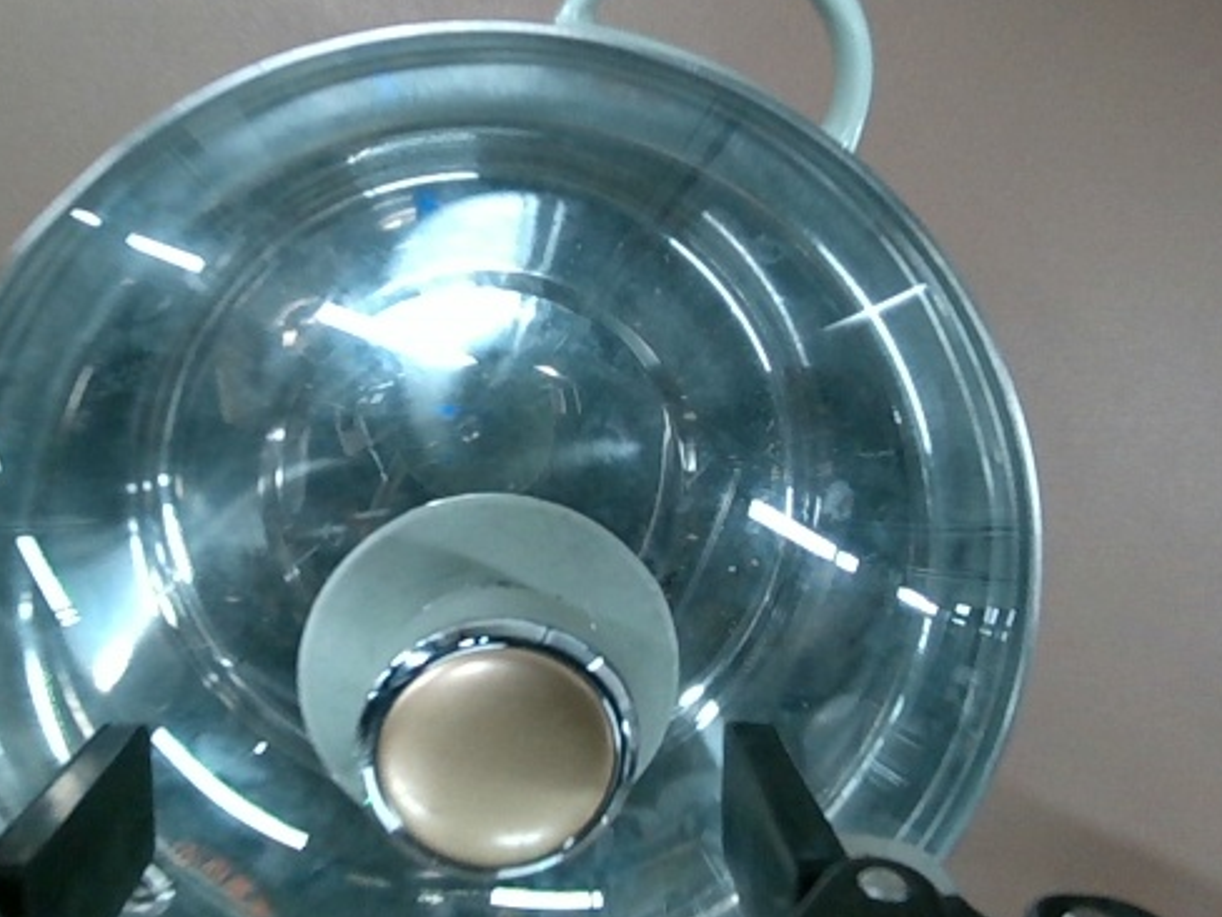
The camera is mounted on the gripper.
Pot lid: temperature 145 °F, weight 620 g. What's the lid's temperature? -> The lid's temperature is given as 145 °F.
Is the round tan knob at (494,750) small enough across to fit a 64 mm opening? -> yes
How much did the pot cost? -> Can't tell from the photo.
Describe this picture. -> A gripper is positioned around the tan-topped knob of a clear glass lid on a pot with a pale green handle, resting on a brownish surface.
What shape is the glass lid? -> The glass lid is round.
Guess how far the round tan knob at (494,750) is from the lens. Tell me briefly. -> Somewhere near 149 mm.
